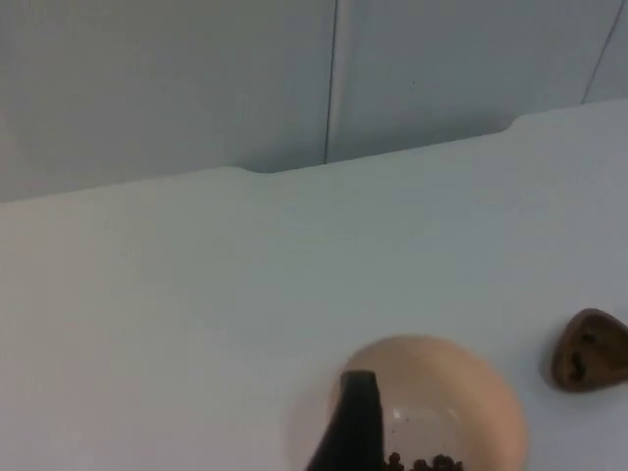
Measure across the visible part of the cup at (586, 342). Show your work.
Real size ~ 7.9 cm
Opposite edges: (586, 309), (586, 391)
Size in pixels = 391 - 309 = 82 px
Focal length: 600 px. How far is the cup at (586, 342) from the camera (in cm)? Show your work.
Distance = focal length * real size / size in pixels = 600 * 7.9 / 82 = 57.8 cm
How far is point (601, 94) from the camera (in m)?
0.89
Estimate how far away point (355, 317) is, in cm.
58.5
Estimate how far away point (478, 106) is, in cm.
81.6
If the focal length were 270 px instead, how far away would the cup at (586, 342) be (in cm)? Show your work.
Distance = focal length * real size / size in pixels = 270 * 7.9 / 82 = 26.0 cm
